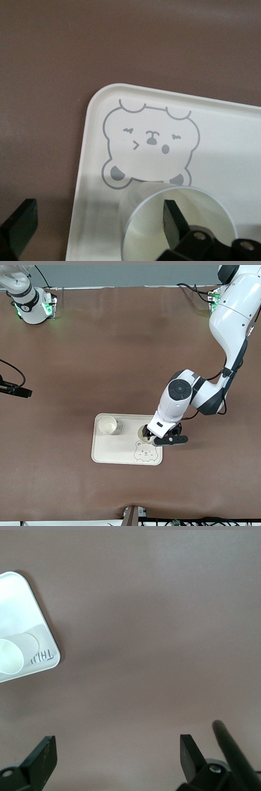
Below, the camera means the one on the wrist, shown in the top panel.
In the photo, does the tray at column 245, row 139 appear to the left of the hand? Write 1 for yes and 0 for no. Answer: 0
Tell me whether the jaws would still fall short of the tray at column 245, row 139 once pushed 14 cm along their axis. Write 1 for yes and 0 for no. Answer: 0
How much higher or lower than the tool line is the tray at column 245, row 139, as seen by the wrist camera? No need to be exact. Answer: Up: 5 cm
